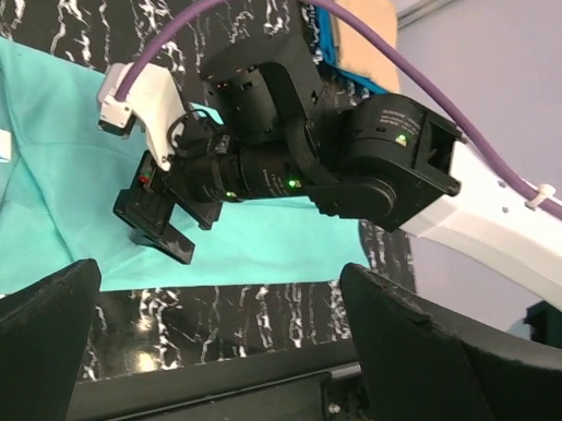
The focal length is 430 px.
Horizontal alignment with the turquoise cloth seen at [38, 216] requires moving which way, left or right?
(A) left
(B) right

A

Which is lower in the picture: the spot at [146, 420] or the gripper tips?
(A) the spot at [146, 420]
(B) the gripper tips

A

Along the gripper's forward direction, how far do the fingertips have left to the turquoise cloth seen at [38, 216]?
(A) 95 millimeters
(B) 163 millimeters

B

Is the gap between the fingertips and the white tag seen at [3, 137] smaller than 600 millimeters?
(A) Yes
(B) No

A

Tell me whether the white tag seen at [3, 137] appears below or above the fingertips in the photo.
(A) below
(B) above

B

